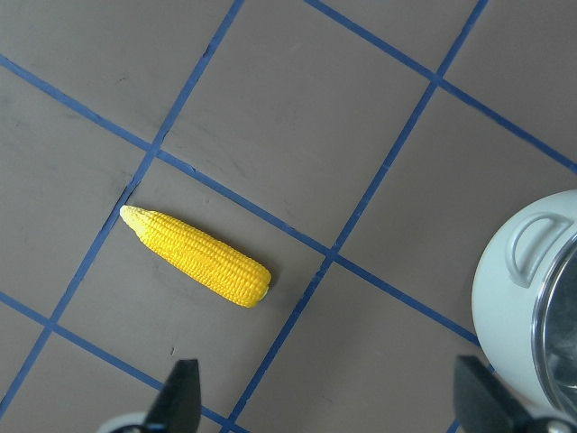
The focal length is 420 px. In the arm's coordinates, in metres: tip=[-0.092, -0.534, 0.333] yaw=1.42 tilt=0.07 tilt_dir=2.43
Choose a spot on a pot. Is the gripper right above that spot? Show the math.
Pot: at (526, 275)
Going straight down, the gripper lands at: (291, 253)
Error right in the picture: about 0.210 m
Error up in the picture: about -0.009 m
Picture right, in the arm's axes = (cos(yaw), sin(yaw)) = (cos(1.42), sin(1.42)) = (0.150, 0.989)
Picture up, in the arm's axes = (-sin(yaw), cos(yaw)) = (-0.989, 0.150)
Move = error right * picture right + error up * picture up = 0.210 * (0.150, 0.989) + (-0.009) * (-0.989, 0.150) = (0.040, 0.206) m
Goal = tip + move = (-0.092, -0.534) + (0.040, 0.206) = (-0.052, -0.328) m
Distance to move = sqrt(0.040^2 + 0.206^2) = 0.210 m
Lined up (within 0.02 m)? 0.210 >= 0.02, so no
